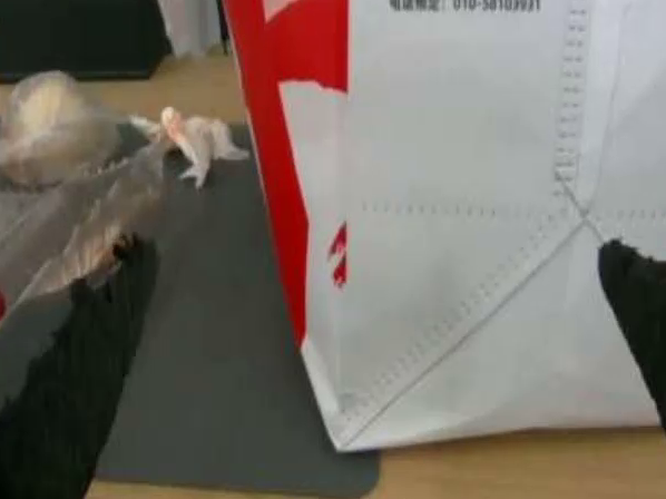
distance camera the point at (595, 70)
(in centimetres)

About 21.2 cm

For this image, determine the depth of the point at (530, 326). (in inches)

About 9.7 in

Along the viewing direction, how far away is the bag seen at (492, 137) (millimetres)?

About 220 mm

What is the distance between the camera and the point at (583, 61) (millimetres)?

About 211 mm

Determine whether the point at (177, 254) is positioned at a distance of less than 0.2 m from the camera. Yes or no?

No

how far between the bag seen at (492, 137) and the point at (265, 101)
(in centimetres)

About 10.5 cm

